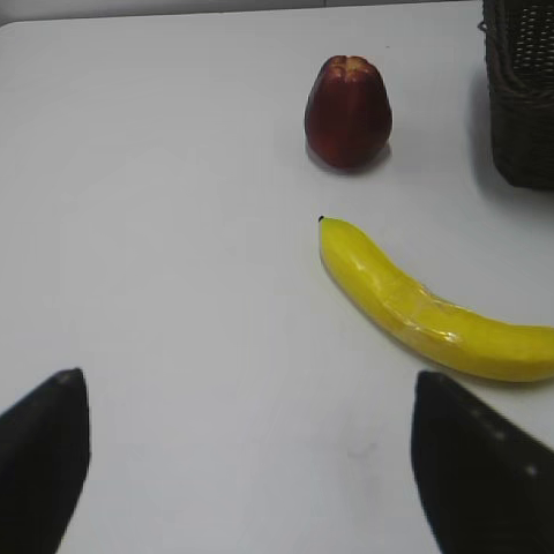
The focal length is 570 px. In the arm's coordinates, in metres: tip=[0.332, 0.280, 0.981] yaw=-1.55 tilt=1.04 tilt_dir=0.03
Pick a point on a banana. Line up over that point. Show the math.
Banana: at (438, 317)
Going straight down, the gripper lands: below the image
Offset right in the image: about 0.122 m
Offset up in the image: about 0.147 m
Image right, in the arm's axes = (cos(yaw), sin(yaw)) = (cos(-1.55), sin(-1.55)) = (0.021, -1.000)
Image up, in the arm's axes = (-sin(yaw), cos(yaw)) = (1.000, 0.021)
Move = offset right * image right + offset up * image up = 0.122 * (0.021, -1.000) + 0.147 * (1.000, 0.021) = (0.150, -0.119) m
Goal = tip + move = (0.332, 0.280) + (0.150, -0.119) = (0.482, 0.161) m
Distance to move = sqrt(0.150^2 + (-0.119)^2) = 0.191 m
Lined up before the move (within 0.02 m)? 0.191 >= 0.02, so no
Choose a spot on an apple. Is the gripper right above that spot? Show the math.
Apple: at (346, 111)
Going straight down, the gripper lands: below the image
Offset right in the image: about 0.081 m
Offset up in the image: about 0.330 m
Image right, in the arm's axes = (cos(yaw), sin(yaw)) = (cos(-1.55), sin(-1.55)) = (0.021, -1.000)
Image up, in the arm's axes = (-sin(yaw), cos(yaw)) = (1.000, 0.021)
Move = offset right * image right + offset up * image up = 0.081 * (0.021, -1.000) + 0.330 * (1.000, 0.021) = (0.332, -0.074) m
Goal = tip + move = (0.332, 0.280) + (0.332, -0.074) = (0.664, 0.206) m
Distance to move = sqrt(0.332^2 + (-0.074)^2) = 0.340 m
Lined up (within 0.02 m)? 0.340 >= 0.02, so no
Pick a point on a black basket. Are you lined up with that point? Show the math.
Black basket: at (548, 99)
Going straight down, the gripper lands: below the image
Offset right in the image: about 0.208 m
Offset up in the image: about 0.284 m
Image right, in the arm's axes = (cos(yaw), sin(yaw)) = (cos(-1.55), sin(-1.55)) = (0.021, -1.000)
Image up, in the arm's axes = (-sin(yaw), cos(yaw)) = (1.000, 0.021)
Move = offset right * image right + offset up * image up = 0.208 * (0.021, -1.000) + 0.284 * (1.000, 0.021) = (0.288, -0.202) m
Goal = tip + move = (0.332, 0.280) + (0.288, -0.202) = (0.620, 0.078) m
Distance to move = sqrt(0.288^2 + (-0.202)^2) = 0.352 m
Lined up (within 0.02 m)? 0.352 >= 0.02, so no
